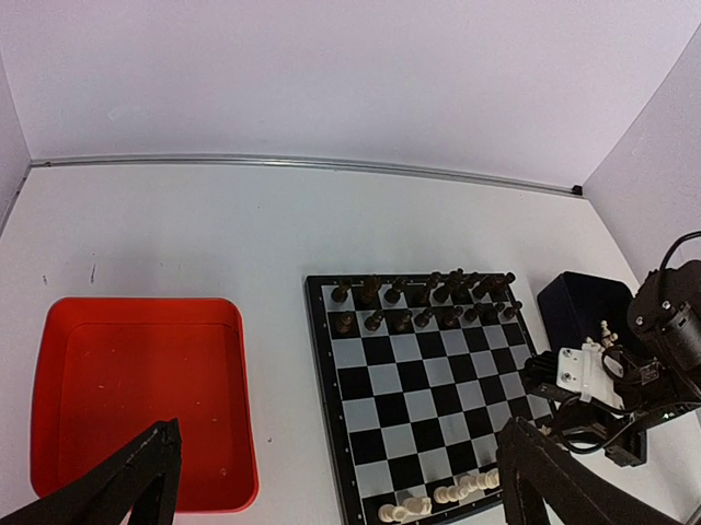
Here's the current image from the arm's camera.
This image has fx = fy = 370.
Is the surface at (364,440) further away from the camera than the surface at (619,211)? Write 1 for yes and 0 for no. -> 0
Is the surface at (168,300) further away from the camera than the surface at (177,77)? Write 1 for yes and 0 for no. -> 0
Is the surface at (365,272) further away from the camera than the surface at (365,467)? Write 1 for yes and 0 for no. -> 1
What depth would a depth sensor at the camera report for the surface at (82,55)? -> approx. 0.347 meters
